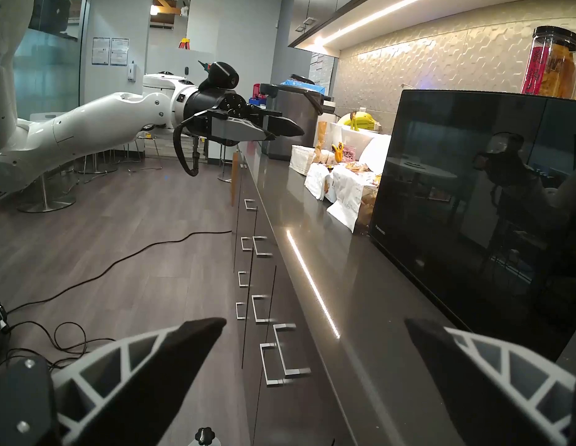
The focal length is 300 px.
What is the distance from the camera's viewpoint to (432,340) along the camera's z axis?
8.7 centimetres

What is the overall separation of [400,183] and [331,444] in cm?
42.3

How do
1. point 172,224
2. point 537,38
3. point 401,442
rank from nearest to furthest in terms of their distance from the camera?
point 401,442, point 537,38, point 172,224

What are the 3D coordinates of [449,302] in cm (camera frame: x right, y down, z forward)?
(22.5, 10.9, 39.0)

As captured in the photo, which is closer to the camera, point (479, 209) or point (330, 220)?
point (479, 209)

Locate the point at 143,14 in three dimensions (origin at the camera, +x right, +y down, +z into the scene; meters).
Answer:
(-2.110, -3.011, 4.051)

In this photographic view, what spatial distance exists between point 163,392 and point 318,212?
0.695 metres

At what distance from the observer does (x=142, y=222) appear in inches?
104.67

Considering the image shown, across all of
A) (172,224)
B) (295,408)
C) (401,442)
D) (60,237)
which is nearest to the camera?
(401,442)

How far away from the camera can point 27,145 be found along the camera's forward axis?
18.84 inches

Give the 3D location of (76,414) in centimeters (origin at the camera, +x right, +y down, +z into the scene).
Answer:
(-5.0, 4.3, 6.0)

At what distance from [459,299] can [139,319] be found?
1.571 metres

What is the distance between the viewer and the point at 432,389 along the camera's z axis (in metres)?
0.270

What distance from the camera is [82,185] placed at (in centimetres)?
339.5

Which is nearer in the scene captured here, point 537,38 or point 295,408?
point 295,408

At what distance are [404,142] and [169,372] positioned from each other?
53.1cm

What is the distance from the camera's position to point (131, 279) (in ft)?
6.030

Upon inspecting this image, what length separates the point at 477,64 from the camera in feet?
2.677

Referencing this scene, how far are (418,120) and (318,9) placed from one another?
109.1 centimetres

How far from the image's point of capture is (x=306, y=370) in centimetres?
35.1

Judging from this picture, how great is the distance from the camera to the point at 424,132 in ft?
1.530

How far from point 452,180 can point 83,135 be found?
0.582 meters

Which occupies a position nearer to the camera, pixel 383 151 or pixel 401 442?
pixel 401 442
